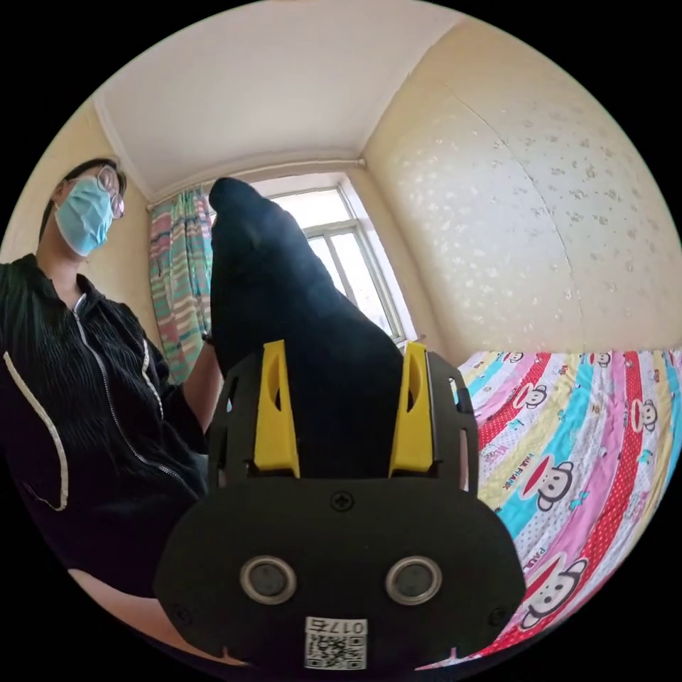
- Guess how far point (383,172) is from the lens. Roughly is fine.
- 169cm
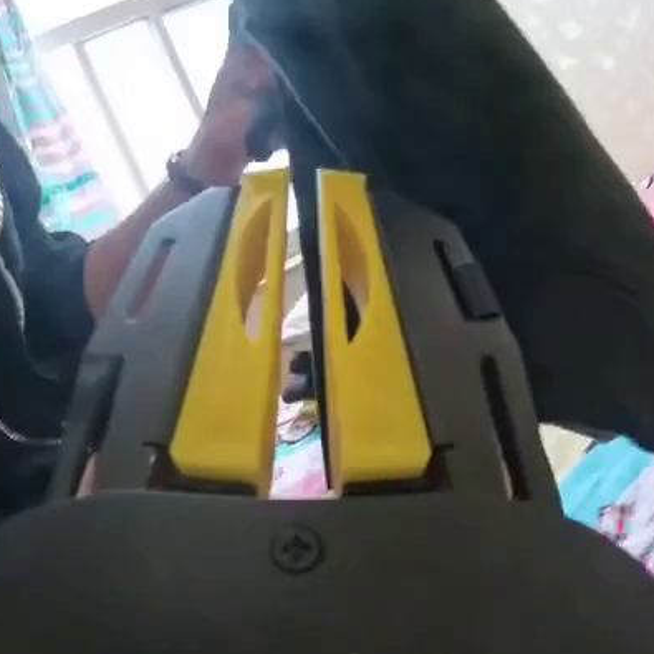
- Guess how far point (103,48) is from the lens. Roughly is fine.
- 177cm
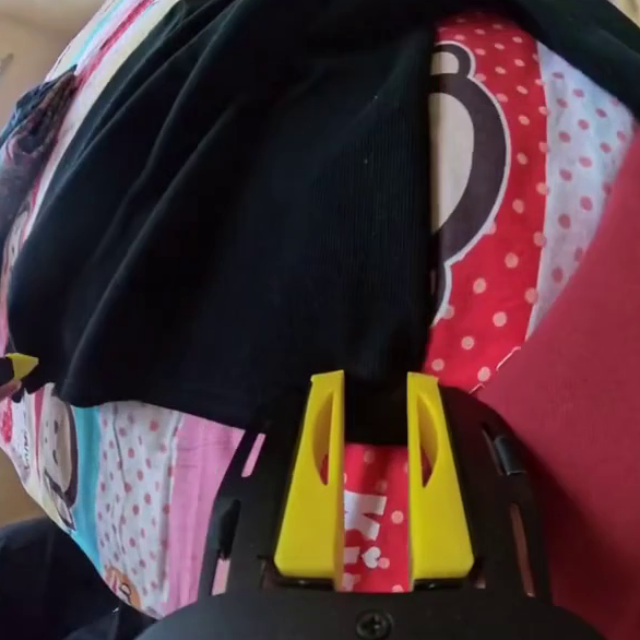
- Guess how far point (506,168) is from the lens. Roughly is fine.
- 14cm
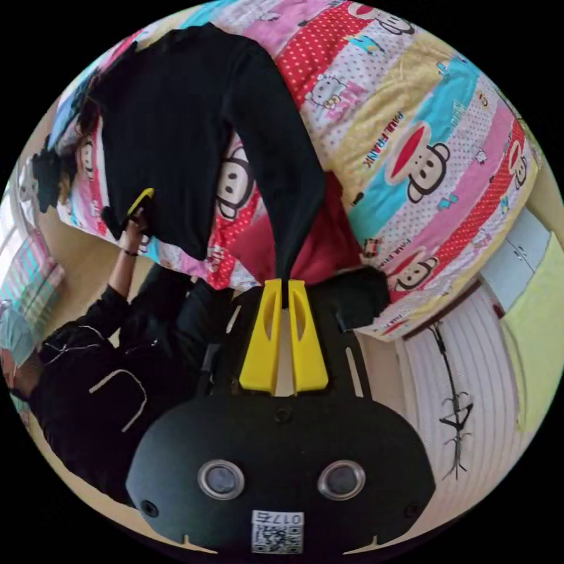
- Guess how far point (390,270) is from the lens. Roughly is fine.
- 49cm
